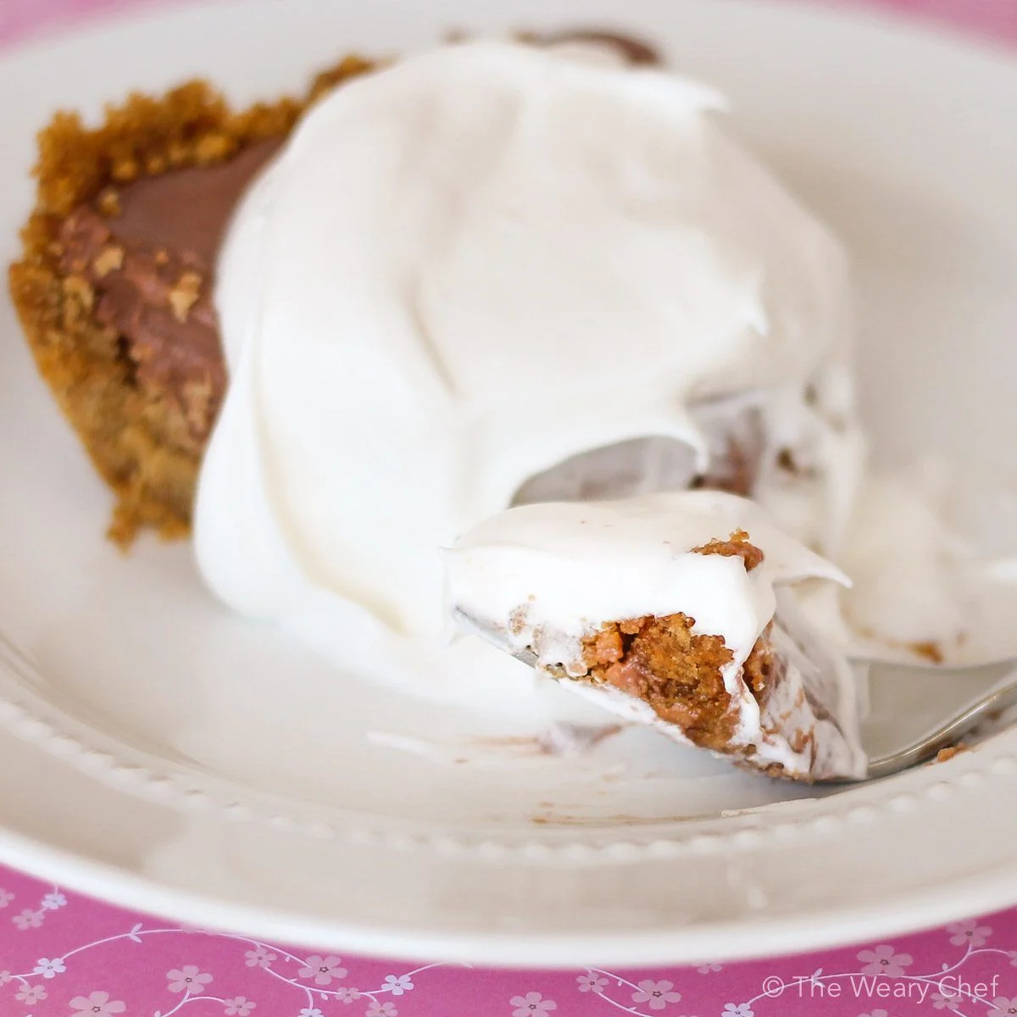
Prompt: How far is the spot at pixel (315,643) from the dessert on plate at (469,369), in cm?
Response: 3.9 centimetres.

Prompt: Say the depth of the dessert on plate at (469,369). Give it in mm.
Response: 208 millimetres.

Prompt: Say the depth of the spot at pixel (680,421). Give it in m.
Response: 0.212 metres.

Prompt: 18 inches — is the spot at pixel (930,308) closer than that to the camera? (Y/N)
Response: Y.

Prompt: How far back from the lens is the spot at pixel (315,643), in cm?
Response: 22.0 centimetres.

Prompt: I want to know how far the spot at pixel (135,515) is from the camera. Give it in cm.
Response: 23.7 centimetres.

